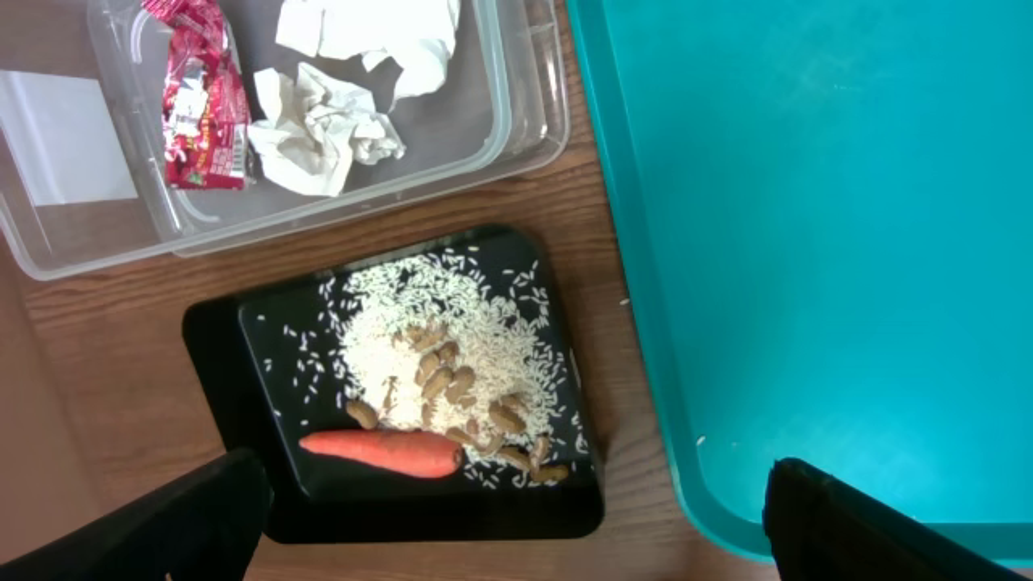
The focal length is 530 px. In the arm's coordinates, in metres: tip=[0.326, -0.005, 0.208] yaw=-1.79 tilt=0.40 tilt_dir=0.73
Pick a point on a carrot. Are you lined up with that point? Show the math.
Carrot: pixel (422, 454)
Spot straight below the gripper: (637, 275)
Offset right in the image ≈ -0.130 m
Offset up in the image ≈ -0.127 m
Image right, in the arm's axes = (cos(yaw), sin(yaw)) = (cos(-1.79), sin(-1.79)) = (-0.217, -0.976)
Image up, in the arm's axes = (-sin(yaw), cos(yaw)) = (0.976, -0.217)
Move = offset right × image right + offset up × image up = -0.130 × (-0.217, -0.976) + (-0.127) × (0.976, -0.217) = (-0.096, 0.154) m
New position = tip + move = (0.326, -0.005) + (-0.096, 0.154) = (0.230, 0.149) m
Length of the move = √((-0.096)² + 0.154²) = 0.181 m
Lined up (within 0.02 m)? 0.181 ≥ 0.02, so no
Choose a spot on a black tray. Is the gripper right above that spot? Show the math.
Black tray: pixel (346, 501)
Spot straight below the gripper: (637, 275)
Offset right in the image ≈ -0.211 m
Offset up in the image ≈ -0.195 m
Image right, in the arm's axes = (cos(yaw), sin(yaw)) = (cos(-1.79), sin(-1.79)) = (-0.217, -0.976)
Image up, in the arm's axes = (-sin(yaw), cos(yaw)) = (0.976, -0.217)
Move = offset right × image right + offset up × image up = -0.211 × (-0.217, -0.976) + (-0.195) × (0.976, -0.217) = (-0.145, 0.248) m
New position = tip + move = (0.326, -0.005) + (-0.145, 0.248) = (0.181, 0.243) m
Length of the move = √((-0.145)² + 0.248²) = 0.287 m
Lined up (within 0.02 m)? 0.287 ≥ 0.02, so no
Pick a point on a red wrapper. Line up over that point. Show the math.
Red wrapper: pixel (205, 115)
Spot straight below the gripper: (637, 275)
Offset right in the image ≈ -0.271 m
Offset up in the image ≈ 0.087 m
Image right, in the arm's axes = (cos(yaw), sin(yaw)) = (cos(-1.79), sin(-1.79)) = (-0.217, -0.976)
Image up, in the arm's axes = (-sin(yaw), cos(yaw)) = (0.976, -0.217)
Move = offset right × image right + offset up × image up = -0.271 × (-0.217, -0.976) + 0.087 × (0.976, -0.217) = (0.144, 0.246) m
New position = tip + move = (0.326, -0.005) + (0.144, 0.246) = (0.470, 0.241) m
Length of the move = √(0.144² + 0.246²) = 0.285 m
Lined up before moving (within 0.02 m)? 0.285 ≥ 0.02, so no
